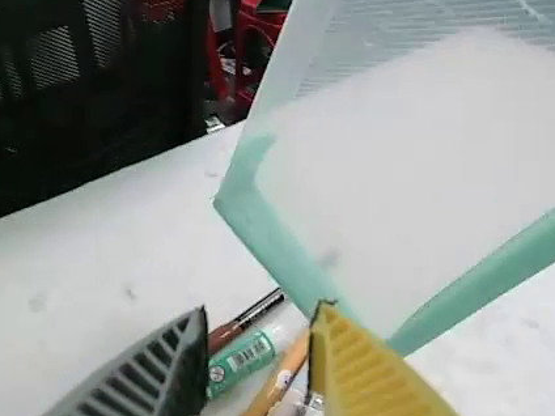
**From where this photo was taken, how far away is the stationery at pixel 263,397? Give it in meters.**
Around 0.349 meters.

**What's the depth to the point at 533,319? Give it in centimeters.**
Around 39.4 centimeters.

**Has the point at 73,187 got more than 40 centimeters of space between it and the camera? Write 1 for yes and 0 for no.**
1

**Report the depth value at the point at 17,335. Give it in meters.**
Around 0.401 meters.

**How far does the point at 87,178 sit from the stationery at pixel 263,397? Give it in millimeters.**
Around 444 millimeters.

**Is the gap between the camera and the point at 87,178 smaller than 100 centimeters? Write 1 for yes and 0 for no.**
1

